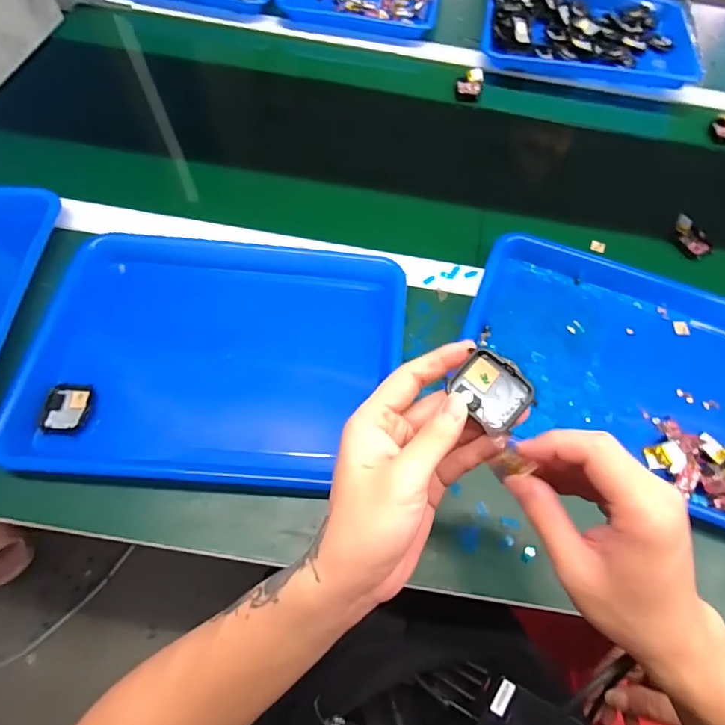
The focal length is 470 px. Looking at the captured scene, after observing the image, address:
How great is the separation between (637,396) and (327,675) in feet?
1.300

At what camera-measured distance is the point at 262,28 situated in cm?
76.8

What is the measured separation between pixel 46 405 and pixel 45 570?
2.747ft

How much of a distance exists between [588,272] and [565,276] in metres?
0.026

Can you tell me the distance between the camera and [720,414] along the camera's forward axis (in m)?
0.431

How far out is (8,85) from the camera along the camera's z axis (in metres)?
0.696

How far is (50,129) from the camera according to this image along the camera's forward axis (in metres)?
0.767

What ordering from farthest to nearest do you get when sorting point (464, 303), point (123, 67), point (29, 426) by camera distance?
point (123, 67) → point (464, 303) → point (29, 426)

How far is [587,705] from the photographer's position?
14.81 inches

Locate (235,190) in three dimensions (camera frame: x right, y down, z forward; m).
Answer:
(-0.314, -0.440, 1.256)

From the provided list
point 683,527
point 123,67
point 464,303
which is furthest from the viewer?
point 123,67

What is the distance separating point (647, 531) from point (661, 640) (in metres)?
0.059

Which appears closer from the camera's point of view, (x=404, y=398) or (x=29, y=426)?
(x=404, y=398)

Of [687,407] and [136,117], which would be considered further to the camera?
[136,117]

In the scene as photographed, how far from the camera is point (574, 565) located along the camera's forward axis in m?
0.232

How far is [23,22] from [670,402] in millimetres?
1758

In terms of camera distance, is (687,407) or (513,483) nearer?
(513,483)

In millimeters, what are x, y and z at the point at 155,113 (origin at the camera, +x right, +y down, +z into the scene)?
(-373, -461, 927)

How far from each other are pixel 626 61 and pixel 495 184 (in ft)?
2.066

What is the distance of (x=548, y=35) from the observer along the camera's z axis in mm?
694

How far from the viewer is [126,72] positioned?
84.5 cm

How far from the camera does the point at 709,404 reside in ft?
1.433

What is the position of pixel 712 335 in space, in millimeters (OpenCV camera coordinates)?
(383, -30, 469)
